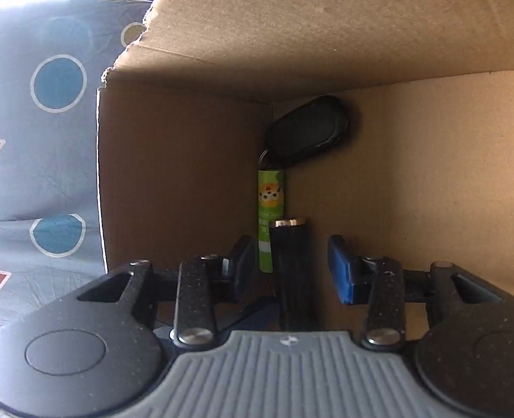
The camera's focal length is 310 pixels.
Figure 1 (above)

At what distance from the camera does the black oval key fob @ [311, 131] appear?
Roughly 7.0 inches.
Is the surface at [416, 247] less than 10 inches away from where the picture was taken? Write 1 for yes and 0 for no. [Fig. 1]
1
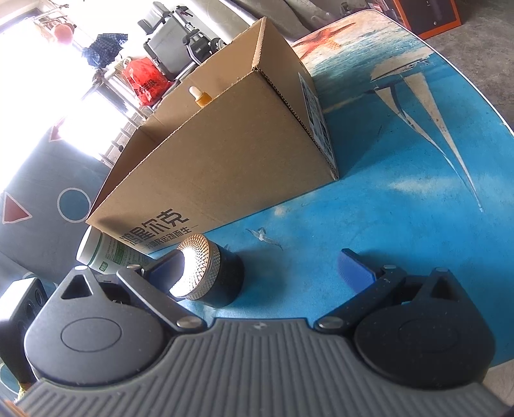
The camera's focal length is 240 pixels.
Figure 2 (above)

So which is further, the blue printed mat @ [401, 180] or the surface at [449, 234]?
The blue printed mat @ [401, 180].
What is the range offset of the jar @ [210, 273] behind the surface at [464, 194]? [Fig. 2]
Just about 2.4 inches.
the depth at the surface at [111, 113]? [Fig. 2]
Depth: 61.8 inches.
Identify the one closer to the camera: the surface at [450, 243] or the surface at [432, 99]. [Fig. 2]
The surface at [450, 243] sits closer.
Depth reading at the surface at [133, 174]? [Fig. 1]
6.1 inches, roughly.
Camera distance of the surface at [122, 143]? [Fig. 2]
Looks like 63.4 inches.
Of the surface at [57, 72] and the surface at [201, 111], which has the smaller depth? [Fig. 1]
Looks like the surface at [201, 111].
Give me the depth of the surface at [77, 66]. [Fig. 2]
Maybe 57.4 inches.
